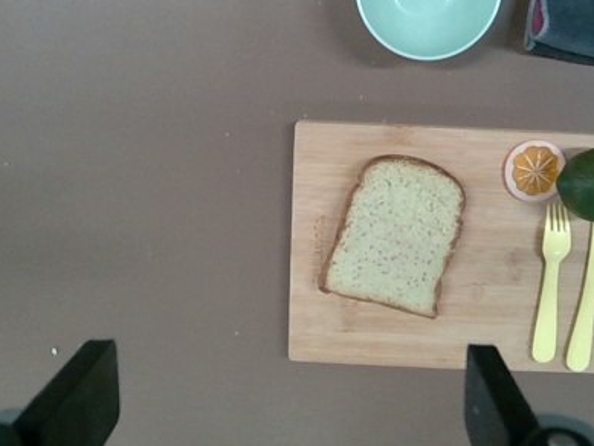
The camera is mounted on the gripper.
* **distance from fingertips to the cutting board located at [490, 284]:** 44.1 centimeters
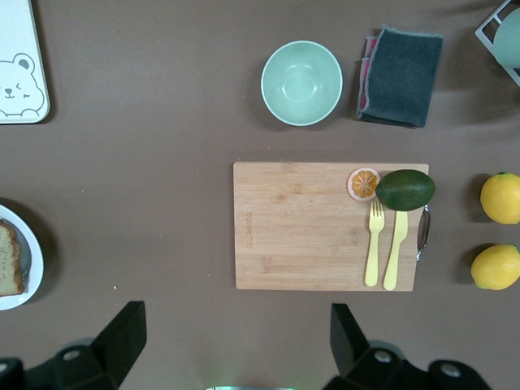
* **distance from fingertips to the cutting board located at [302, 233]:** 40.6 centimeters
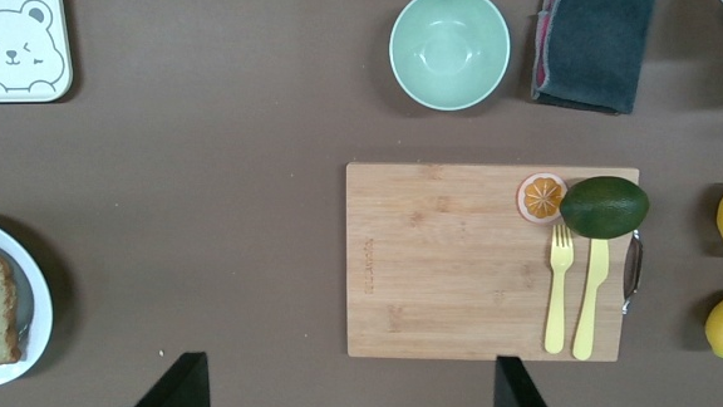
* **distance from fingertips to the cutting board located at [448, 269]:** 41.7 centimeters
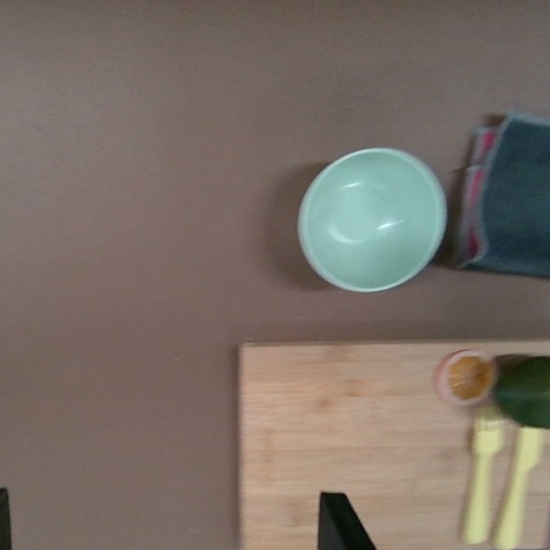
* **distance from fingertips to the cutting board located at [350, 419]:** 40.4 centimeters
